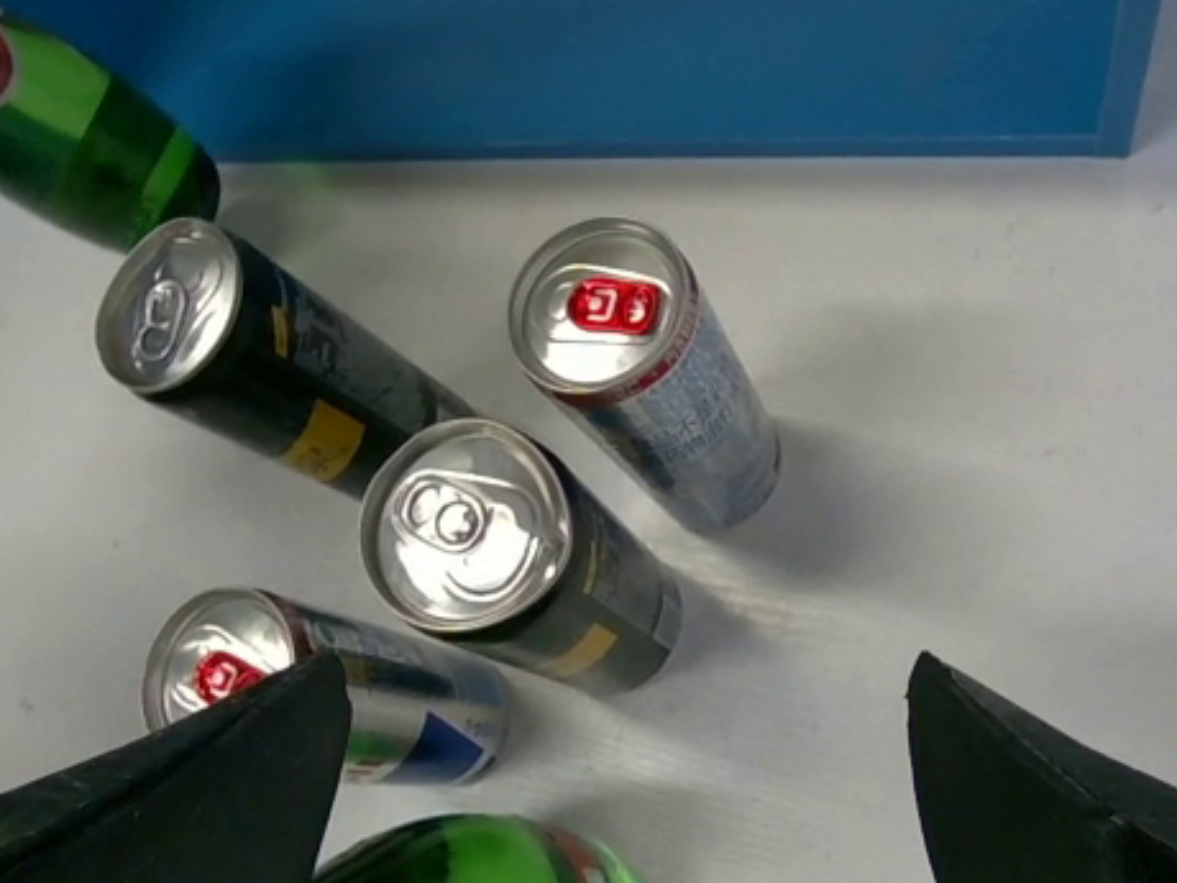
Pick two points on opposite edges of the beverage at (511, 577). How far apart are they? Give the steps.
Physical size ≈ 5.0 cm
Opposite edges: (448, 641), (593, 497)
Size in pixels = √((593 - 448)² + (641 - 497)²) = 204 px
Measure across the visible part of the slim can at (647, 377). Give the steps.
Physical size ≈ 4.8 cm
Opposite edges: (571, 419), (724, 337)
Size in pixels = √((724 - 571)² + (419 - 337)²) = 174 px
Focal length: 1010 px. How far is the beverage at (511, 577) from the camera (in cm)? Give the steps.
Depth = focal length × physical size / size in pixels = 1010 × 5.0 / 204 = 24.8 cm
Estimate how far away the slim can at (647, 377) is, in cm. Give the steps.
Depth = focal length × physical size / size in pixels = 1010 × 4.8 / 174 = 27.9 cm
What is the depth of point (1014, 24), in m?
0.33
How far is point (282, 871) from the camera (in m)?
0.12
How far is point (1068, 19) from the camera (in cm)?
31.7
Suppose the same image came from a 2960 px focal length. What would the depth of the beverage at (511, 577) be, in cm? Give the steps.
Depth = focal length × physical size / size in pixels = 2960 × 5.0 / 204 = 72.5 cm
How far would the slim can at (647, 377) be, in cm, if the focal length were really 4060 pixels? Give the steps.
Depth = focal length × physical size / size in pixels = 4060 × 4.8 / 174 = 112.0 cm
